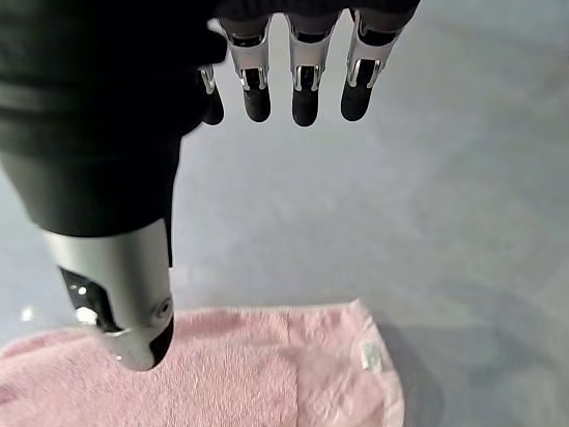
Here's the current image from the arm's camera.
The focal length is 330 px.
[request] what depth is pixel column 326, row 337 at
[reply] 35.6 centimetres.
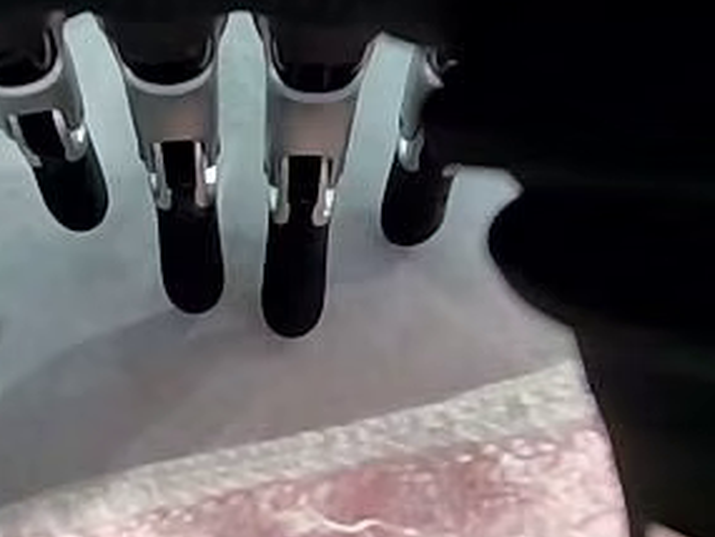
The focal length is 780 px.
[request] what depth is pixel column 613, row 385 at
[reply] 7.0 centimetres.
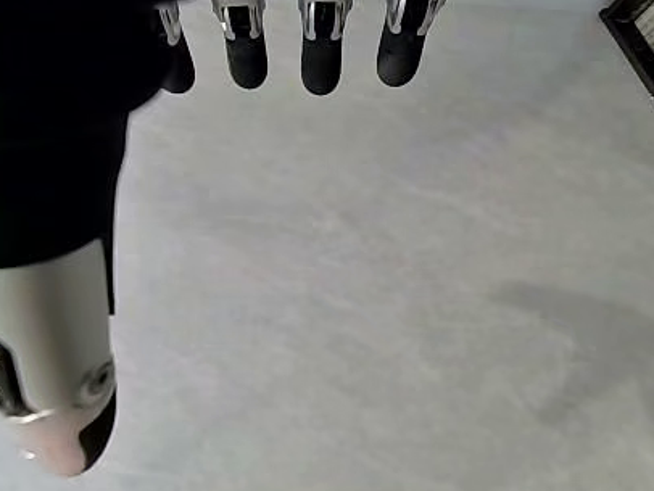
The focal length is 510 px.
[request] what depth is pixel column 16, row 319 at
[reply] 6.7 centimetres.
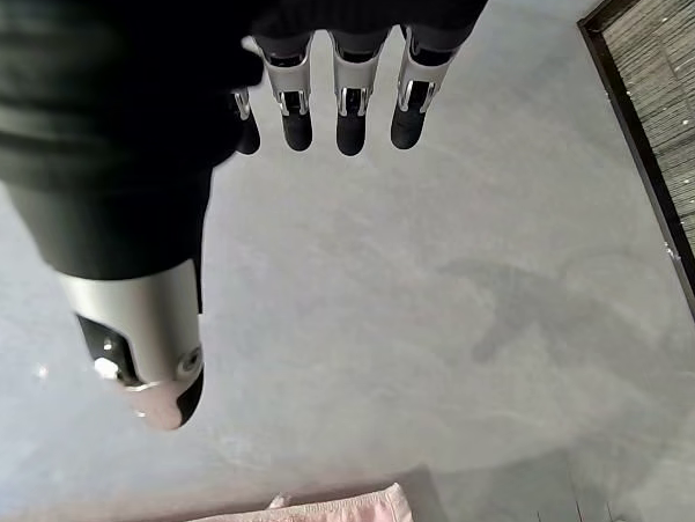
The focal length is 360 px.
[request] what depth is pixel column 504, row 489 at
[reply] 40.0 centimetres.
